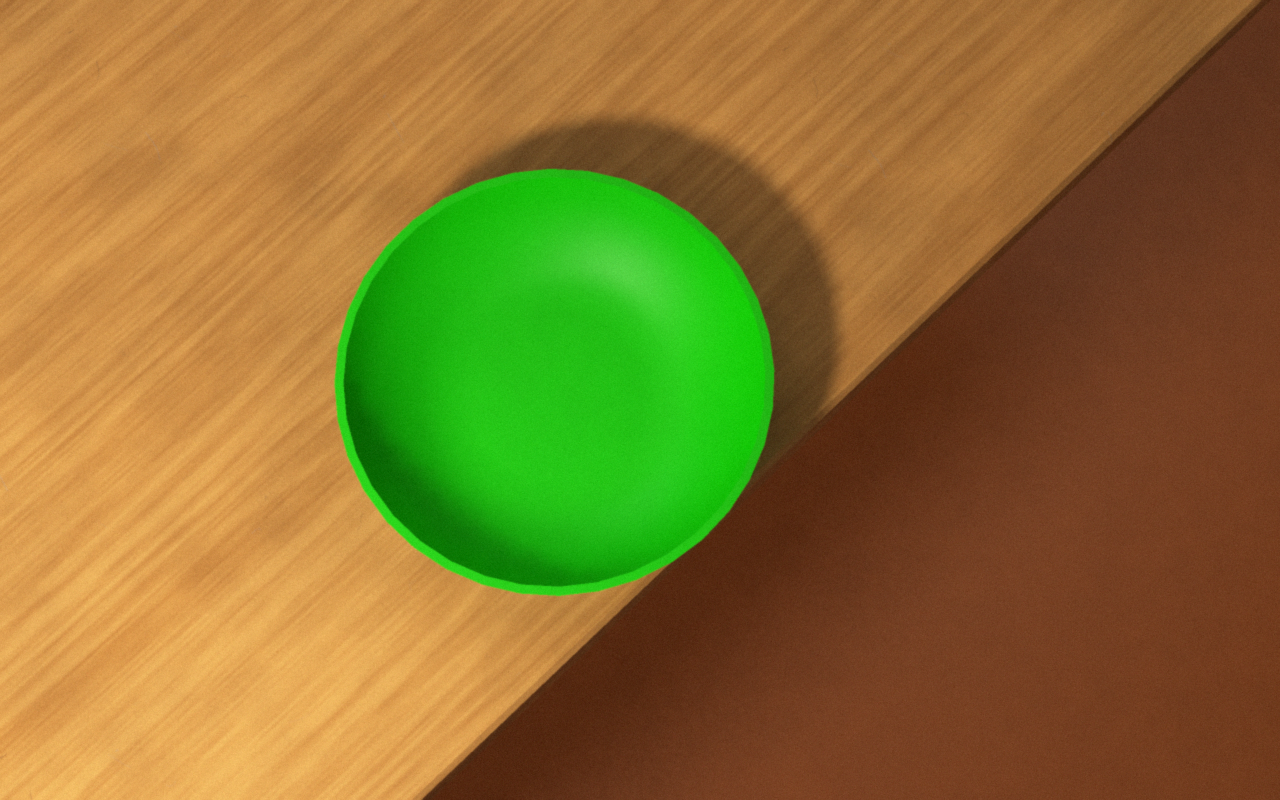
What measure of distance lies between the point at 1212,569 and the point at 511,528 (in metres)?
0.979

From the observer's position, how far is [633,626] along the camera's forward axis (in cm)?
150.4

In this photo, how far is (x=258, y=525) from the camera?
0.679 meters

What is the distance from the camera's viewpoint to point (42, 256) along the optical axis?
0.700 m

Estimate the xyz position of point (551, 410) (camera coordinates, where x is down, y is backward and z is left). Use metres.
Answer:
(0.004, -0.685, 0.031)

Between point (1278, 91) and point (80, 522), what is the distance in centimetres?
120.5

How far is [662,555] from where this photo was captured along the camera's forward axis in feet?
2.122

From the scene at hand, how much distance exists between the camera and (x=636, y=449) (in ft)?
2.238

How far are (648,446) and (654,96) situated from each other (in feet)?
0.427

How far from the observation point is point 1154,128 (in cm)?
160.0

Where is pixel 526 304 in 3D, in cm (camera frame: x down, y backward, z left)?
(-3.3, -69.4, 4.0)

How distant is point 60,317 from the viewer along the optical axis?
0.695m

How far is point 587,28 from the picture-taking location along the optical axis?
0.722 m

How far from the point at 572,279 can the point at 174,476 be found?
0.153 metres

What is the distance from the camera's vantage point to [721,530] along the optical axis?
1521mm

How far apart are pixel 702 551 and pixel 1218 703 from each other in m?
0.405

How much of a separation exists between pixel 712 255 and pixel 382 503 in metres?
0.139

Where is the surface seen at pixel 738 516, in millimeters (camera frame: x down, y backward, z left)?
(89, -1524, -76)
